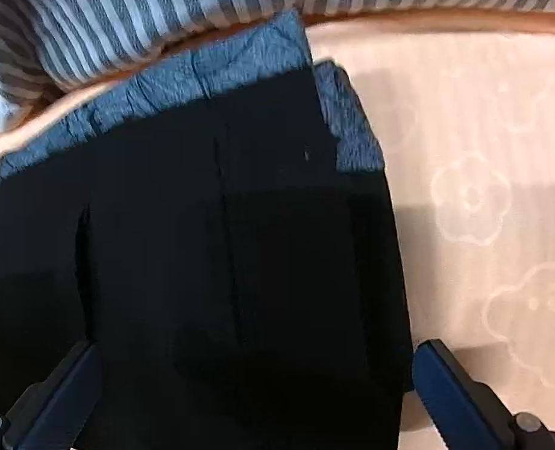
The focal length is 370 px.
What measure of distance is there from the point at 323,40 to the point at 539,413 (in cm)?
25.3

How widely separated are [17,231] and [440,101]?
0.844 feet

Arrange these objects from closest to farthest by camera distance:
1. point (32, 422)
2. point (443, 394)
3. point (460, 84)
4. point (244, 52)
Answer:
point (32, 422) < point (443, 394) < point (244, 52) < point (460, 84)

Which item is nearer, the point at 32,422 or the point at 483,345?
the point at 32,422

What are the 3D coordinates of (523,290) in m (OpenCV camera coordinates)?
(0.130, 0.034, 0.162)

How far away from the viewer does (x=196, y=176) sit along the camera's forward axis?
146 mm

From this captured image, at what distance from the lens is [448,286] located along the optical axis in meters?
0.173

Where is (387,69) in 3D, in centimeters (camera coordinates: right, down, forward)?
(6.6, -9.3, 20.1)

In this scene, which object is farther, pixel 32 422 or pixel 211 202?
pixel 211 202

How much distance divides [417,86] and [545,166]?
89mm

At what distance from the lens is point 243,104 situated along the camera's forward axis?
0.141m

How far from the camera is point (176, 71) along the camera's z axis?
14.6cm

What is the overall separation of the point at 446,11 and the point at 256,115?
0.150m

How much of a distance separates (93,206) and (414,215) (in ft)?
0.530

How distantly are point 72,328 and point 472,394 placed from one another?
0.173 m

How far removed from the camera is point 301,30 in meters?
0.134

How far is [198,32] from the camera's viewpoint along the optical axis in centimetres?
19.9

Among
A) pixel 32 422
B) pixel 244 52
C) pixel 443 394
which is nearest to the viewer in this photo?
pixel 32 422

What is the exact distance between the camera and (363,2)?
17.5 centimetres

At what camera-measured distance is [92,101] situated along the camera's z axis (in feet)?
0.534

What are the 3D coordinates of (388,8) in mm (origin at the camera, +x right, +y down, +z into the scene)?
(65, -125, 181)

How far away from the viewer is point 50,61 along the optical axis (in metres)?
0.203
